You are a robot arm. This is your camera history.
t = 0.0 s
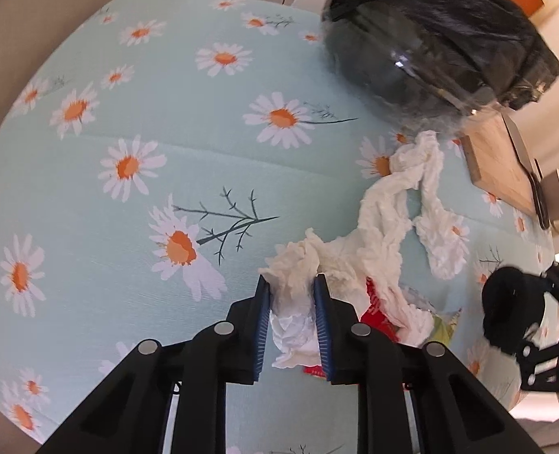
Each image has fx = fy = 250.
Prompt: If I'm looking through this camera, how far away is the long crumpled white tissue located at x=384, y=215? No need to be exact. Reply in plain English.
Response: Somewhere near 16 cm.

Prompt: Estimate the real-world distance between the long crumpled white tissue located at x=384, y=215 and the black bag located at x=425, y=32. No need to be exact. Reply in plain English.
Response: Just about 14 cm.

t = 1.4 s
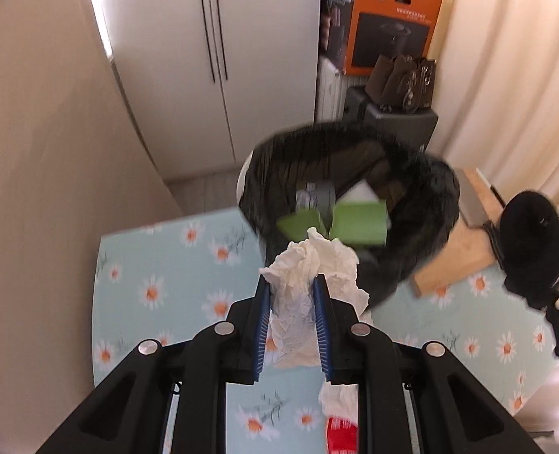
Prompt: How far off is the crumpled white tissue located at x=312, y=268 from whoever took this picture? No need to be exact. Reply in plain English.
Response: It's about 12 cm away.

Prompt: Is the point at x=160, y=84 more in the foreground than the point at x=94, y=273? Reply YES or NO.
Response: NO

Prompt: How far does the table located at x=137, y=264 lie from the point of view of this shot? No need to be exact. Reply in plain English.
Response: Somewhere near 42 cm.

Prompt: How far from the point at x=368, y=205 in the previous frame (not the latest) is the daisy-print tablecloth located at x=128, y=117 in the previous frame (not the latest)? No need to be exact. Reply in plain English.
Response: Somewhere around 21 cm.

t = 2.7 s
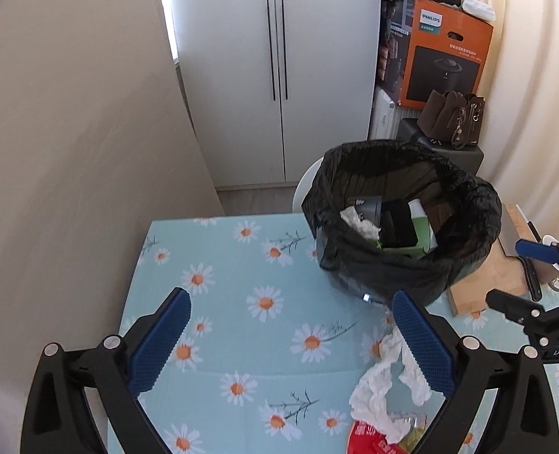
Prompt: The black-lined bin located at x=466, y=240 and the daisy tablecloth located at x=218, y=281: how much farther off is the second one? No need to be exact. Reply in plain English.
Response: Depth difference is 15 cm.

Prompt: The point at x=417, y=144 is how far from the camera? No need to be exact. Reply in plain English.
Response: That's 35 cm.

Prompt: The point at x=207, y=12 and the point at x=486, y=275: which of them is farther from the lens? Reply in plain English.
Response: The point at x=207, y=12, by depth.

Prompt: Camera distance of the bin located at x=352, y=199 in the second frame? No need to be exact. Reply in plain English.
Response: Around 39 cm.

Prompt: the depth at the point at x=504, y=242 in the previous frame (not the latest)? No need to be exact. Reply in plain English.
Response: Depth: 37 cm.

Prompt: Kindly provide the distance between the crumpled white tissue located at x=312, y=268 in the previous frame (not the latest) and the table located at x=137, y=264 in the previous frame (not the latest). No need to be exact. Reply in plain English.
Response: Around 42 cm, point to point.

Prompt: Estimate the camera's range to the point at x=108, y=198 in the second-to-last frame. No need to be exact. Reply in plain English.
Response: Somewhere near 56 cm.

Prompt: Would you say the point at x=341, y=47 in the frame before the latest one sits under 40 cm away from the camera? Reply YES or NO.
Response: NO

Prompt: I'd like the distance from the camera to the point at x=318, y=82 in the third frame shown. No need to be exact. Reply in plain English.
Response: The depth is 110 cm.

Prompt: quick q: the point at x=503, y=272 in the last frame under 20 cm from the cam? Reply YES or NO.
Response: NO

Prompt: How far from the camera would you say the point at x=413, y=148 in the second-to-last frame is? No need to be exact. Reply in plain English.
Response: 30 cm from the camera.

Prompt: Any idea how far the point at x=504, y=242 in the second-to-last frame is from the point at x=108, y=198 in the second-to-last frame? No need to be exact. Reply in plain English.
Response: I'd say 96 cm.

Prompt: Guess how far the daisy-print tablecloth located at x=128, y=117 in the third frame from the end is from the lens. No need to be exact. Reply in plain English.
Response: I'd estimate 17 cm.

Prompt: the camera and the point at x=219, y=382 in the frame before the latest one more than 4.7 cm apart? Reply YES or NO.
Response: YES

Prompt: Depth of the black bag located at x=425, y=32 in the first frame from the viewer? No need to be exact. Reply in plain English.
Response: The depth is 11 cm.

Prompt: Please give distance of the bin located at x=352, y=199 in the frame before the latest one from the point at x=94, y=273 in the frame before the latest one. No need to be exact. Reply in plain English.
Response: Around 55 cm, point to point.

